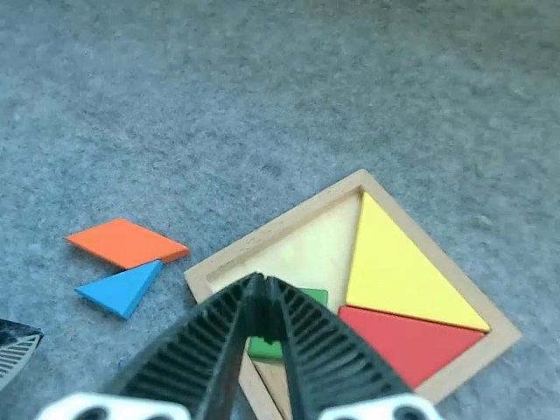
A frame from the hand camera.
the red triangle seen at 404,344 vs the square wooden tray seen at 278,229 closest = the red triangle
the spot at pixel 349,141 vs the yellow triangle seen at 398,272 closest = the yellow triangle seen at 398,272
the spot at pixel 484,346 vs the spot at pixel 148,240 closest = the spot at pixel 484,346
the spot at pixel 504,38 vs the spot at pixel 80,276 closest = the spot at pixel 80,276
